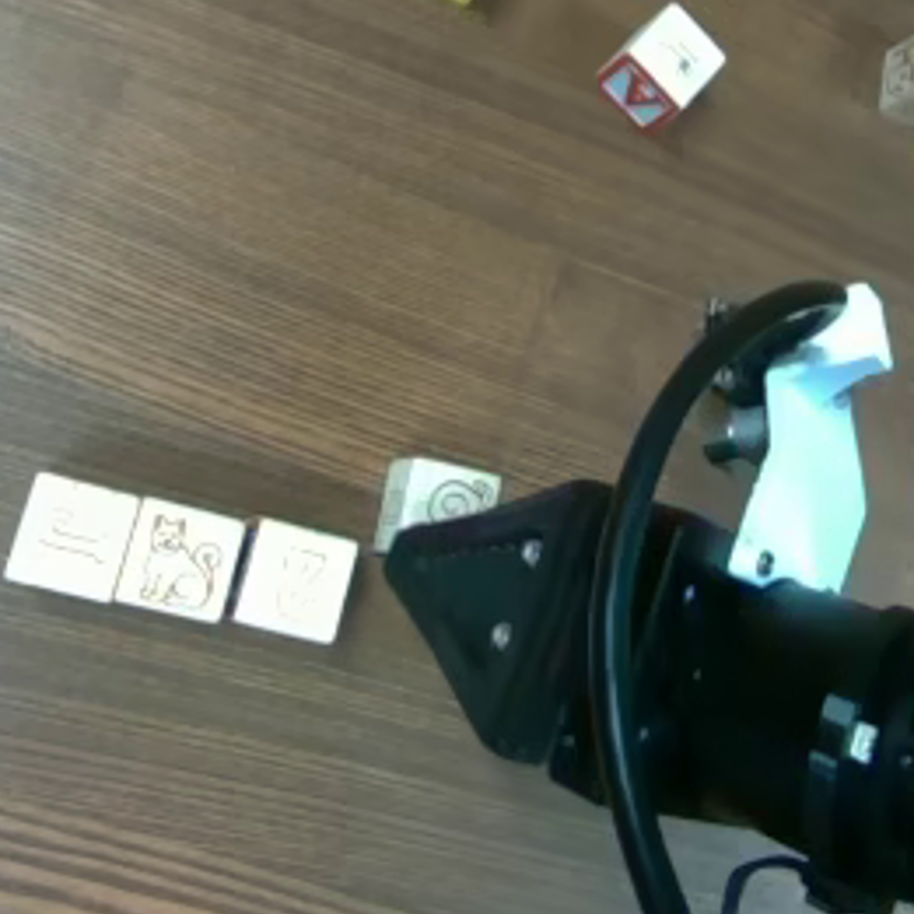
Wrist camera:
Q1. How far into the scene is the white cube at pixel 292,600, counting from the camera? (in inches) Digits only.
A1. 12.9

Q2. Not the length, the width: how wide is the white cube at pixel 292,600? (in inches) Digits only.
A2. 1.2

